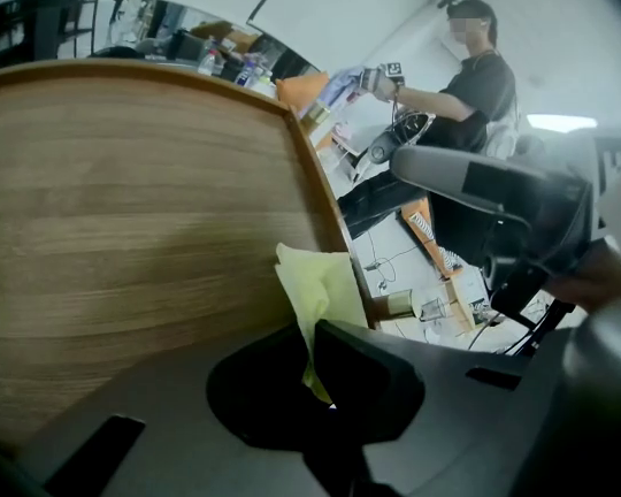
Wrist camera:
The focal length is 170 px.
### The point at (418, 250) and the point at (413, 275): which is further from the camera?
The more distant is the point at (418, 250).

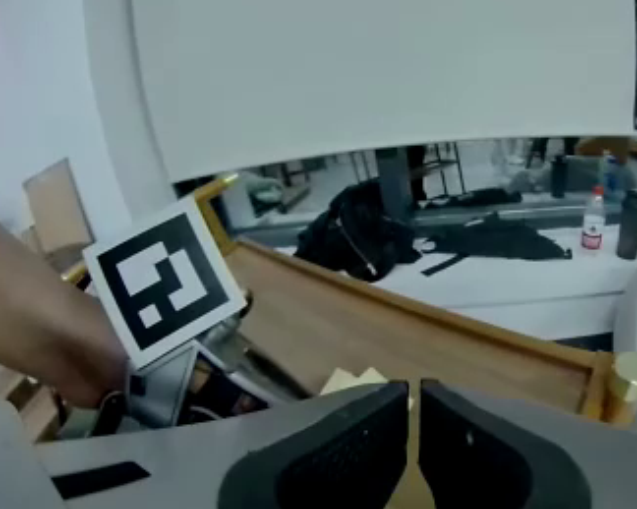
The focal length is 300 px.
### The point at (600, 103) and the point at (205, 234): which is further from the camera?
The more distant is the point at (600, 103).

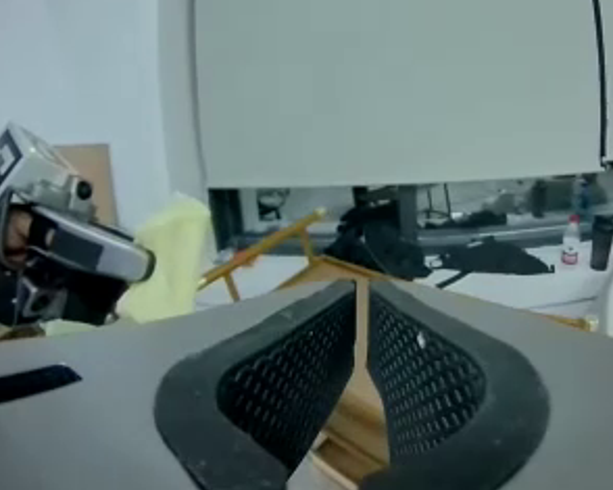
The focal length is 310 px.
### The point at (184, 23) and the point at (349, 326): which is further from the camera?
The more distant is the point at (184, 23).

